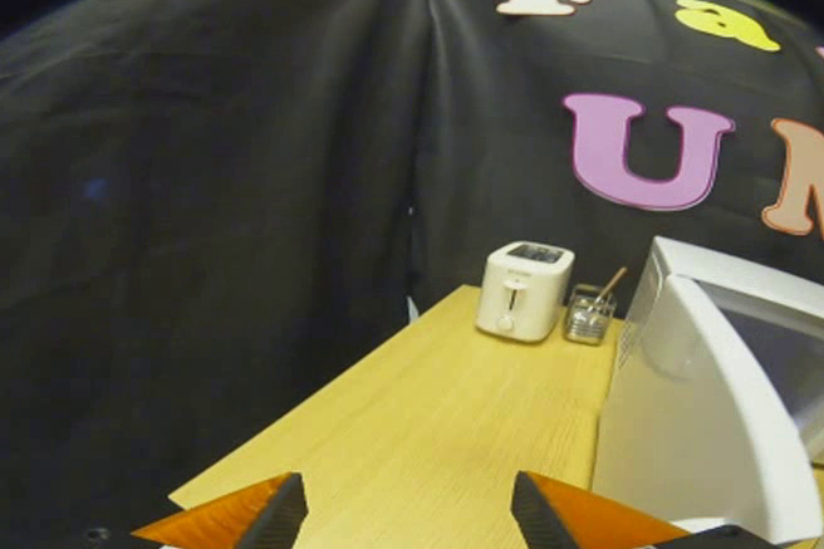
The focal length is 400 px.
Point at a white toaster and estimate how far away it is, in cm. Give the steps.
Pixel: (523, 290)
Edges: (482, 281), (560, 300)
Span in pixels = sqrt((560 - 482)^2 + (300 - 281)^2) = 80 px
Real span: about 13.1 cm
Depth = focal length * real span / span in pixels = 400 * 13.1 / 80 = 65.5 cm
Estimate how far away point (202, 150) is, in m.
0.435
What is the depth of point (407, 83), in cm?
65.7
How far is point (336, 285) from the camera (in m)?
0.741
